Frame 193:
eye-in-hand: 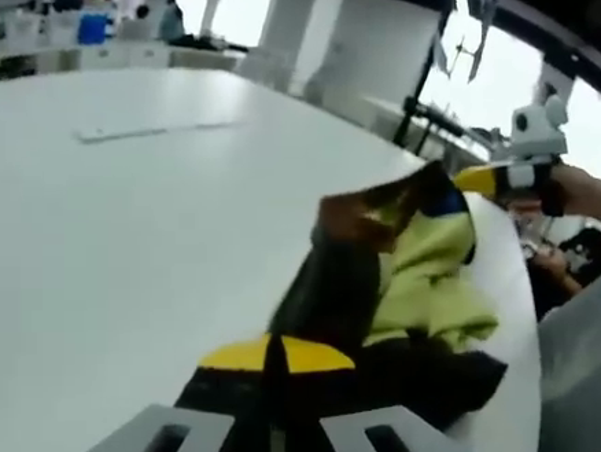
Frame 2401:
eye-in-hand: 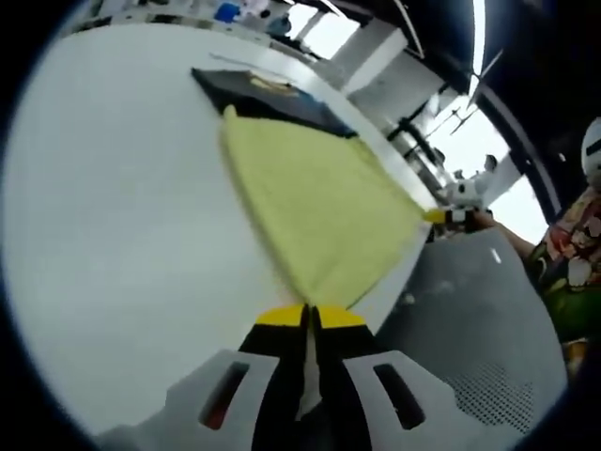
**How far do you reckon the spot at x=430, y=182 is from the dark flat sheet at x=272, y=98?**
2.378 m

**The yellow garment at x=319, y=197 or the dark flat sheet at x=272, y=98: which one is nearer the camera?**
The yellow garment

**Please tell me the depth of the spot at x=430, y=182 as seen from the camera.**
2.077 m

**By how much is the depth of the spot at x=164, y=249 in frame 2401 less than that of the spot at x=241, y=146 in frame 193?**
0.317 m

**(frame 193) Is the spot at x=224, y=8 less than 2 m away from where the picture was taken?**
No

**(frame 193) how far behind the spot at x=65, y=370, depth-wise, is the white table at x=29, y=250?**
0.041 m

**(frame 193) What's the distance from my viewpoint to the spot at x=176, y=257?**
0.198 m

